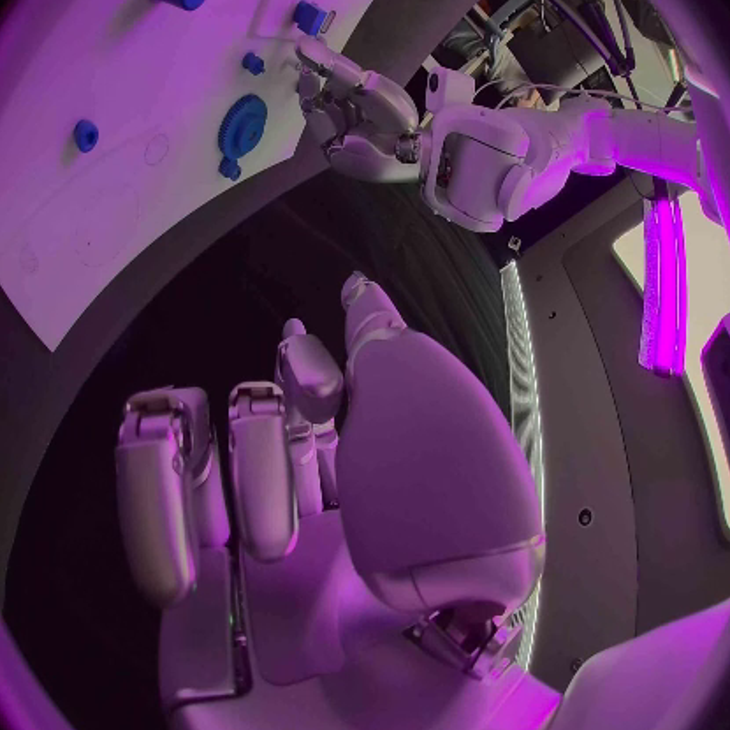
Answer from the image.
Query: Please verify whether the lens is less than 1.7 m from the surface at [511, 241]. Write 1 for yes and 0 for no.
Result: 0
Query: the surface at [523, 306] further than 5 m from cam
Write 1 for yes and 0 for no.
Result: 0
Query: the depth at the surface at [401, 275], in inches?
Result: 44.5 in
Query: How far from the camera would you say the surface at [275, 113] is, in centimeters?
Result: 21.2 cm
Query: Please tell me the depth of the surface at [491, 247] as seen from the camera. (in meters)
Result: 2.619 m
